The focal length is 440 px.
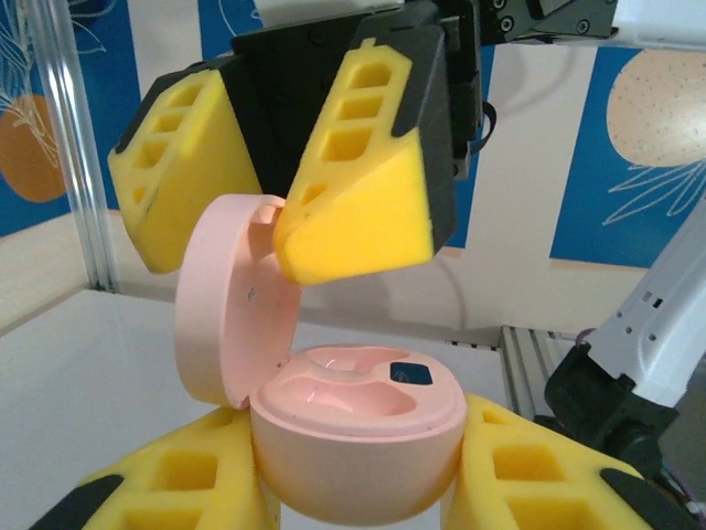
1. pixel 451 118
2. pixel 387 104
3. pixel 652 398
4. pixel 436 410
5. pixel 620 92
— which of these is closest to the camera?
pixel 436 410

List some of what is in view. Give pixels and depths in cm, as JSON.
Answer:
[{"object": "round lid", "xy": [237, 315], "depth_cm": 7.1}]

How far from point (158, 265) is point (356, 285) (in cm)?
62.3

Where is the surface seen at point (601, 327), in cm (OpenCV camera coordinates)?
(20.8, 5.3, 36.2)

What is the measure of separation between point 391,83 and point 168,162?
0.059 metres

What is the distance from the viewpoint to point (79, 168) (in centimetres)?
72.8

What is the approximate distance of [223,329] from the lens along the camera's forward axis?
0.066 meters

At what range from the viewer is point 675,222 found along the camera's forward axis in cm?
59.5

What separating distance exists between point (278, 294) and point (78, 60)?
794 mm

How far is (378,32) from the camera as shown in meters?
0.116

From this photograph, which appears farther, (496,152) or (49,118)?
(49,118)

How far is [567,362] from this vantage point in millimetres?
380

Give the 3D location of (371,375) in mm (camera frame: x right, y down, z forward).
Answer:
(3, 21, 80)

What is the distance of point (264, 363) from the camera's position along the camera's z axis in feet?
0.268

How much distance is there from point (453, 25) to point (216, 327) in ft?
0.377

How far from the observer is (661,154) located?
56.6cm

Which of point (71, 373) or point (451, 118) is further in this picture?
point (71, 373)

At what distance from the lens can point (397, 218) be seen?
9.7cm
